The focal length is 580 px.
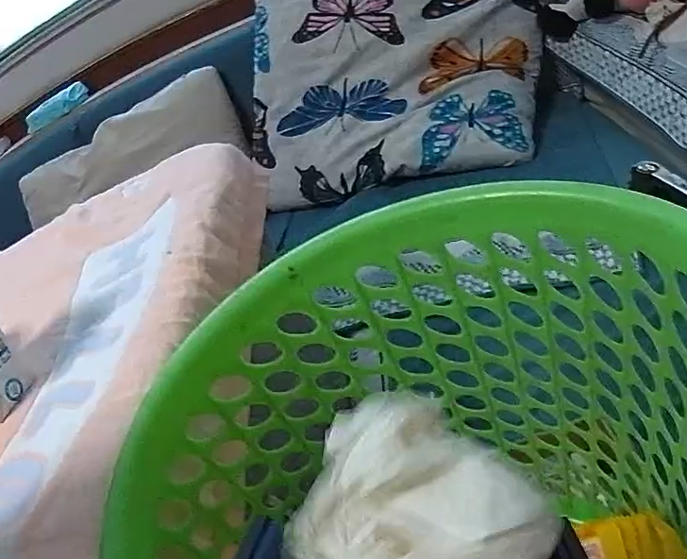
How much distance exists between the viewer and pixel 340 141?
43.33 inches

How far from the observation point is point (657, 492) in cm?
27.8

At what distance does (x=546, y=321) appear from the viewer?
286 mm

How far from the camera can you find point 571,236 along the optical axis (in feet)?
0.829

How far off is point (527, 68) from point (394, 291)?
95.8 centimetres

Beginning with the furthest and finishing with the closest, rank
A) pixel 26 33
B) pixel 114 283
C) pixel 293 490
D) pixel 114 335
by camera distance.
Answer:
pixel 26 33
pixel 114 283
pixel 114 335
pixel 293 490

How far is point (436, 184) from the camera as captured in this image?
101.4 cm

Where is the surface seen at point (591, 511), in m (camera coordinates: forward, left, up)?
(0.348, -0.169, -0.155)

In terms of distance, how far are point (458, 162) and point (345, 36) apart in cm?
35.8

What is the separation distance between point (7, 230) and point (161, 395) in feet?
4.638

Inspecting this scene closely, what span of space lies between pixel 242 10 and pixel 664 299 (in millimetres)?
1486

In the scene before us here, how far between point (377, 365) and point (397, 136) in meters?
0.811

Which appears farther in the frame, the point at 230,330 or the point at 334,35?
the point at 334,35

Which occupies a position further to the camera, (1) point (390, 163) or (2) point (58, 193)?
(2) point (58, 193)

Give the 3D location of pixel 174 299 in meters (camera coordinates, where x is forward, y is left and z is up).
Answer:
(0.345, 0.103, -0.010)

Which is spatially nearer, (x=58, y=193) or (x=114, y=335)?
(x=114, y=335)

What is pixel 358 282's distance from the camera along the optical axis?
293 millimetres

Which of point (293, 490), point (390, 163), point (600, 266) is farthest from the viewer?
point (390, 163)

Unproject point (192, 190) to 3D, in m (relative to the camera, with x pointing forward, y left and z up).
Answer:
(0.487, 0.129, 0.079)

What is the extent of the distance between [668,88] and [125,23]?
5.807 ft

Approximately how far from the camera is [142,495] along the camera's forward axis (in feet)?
0.682

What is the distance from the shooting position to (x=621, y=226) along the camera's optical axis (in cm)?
23.0

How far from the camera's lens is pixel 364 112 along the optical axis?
109.6 centimetres
